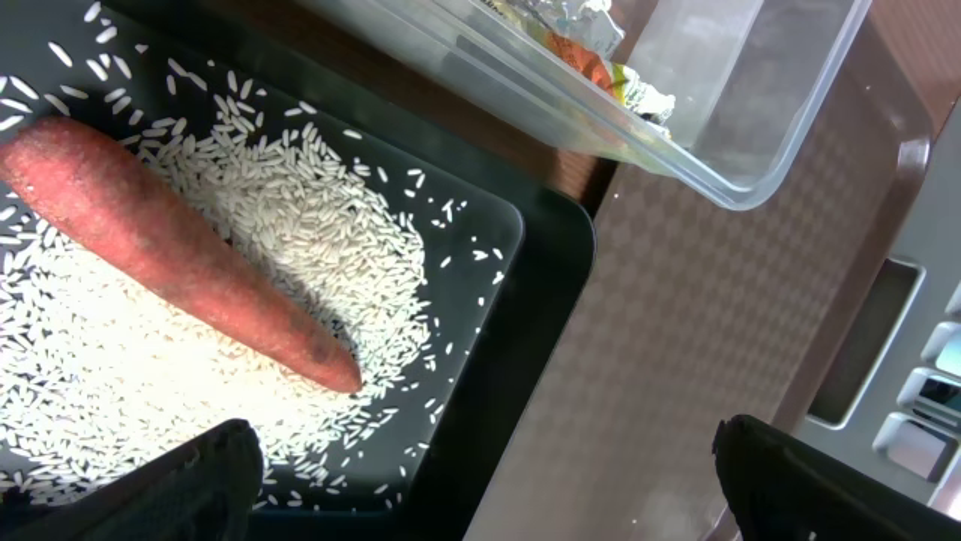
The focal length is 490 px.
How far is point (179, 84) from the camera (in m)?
0.152
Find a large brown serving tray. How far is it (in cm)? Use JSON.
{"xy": [706, 331], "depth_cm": 32.2}
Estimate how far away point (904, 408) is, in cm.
37.3
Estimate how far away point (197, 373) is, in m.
0.177
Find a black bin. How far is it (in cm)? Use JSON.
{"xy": [541, 286], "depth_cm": 22.2}
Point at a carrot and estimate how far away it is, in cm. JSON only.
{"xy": [182, 256], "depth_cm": 14.3}
